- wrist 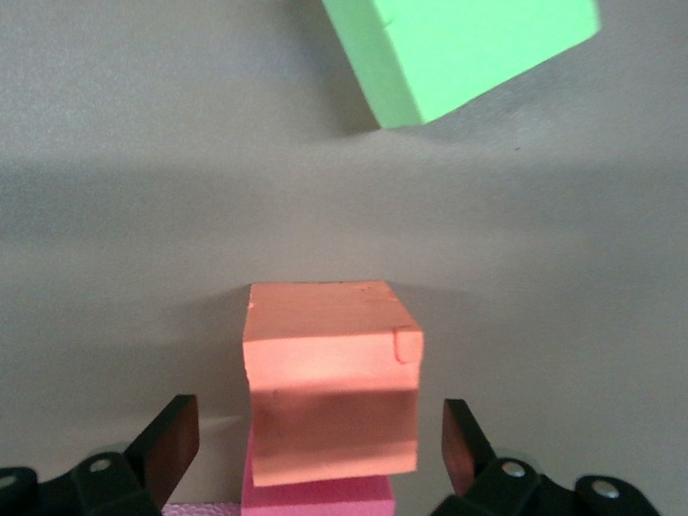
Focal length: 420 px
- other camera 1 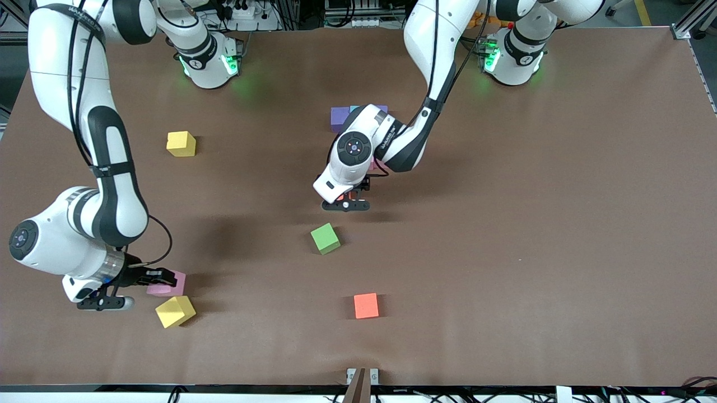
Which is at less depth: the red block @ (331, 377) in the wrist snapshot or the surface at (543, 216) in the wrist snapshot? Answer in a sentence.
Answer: From the camera's viewpoint, the closer of the red block @ (331, 377) in the wrist snapshot and the surface at (543, 216) in the wrist snapshot is the red block @ (331, 377) in the wrist snapshot.
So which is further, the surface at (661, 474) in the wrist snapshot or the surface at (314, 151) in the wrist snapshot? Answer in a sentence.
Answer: Of the surface at (661, 474) in the wrist snapshot and the surface at (314, 151) in the wrist snapshot, the one with the larger depth is the surface at (661, 474) in the wrist snapshot.
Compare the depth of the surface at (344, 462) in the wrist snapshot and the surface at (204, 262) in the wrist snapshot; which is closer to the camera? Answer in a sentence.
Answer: Of the surface at (344, 462) in the wrist snapshot and the surface at (204, 262) in the wrist snapshot, the one in front from the camera's view is the surface at (344, 462) in the wrist snapshot.
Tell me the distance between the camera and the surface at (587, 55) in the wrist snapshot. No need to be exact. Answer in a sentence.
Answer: Measured from the camera, the surface at (587, 55) in the wrist snapshot is 181 millimetres away.
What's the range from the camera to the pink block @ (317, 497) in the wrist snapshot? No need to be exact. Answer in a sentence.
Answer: Relative to the camera, the pink block @ (317, 497) in the wrist snapshot sits at a depth of 160 millimetres.
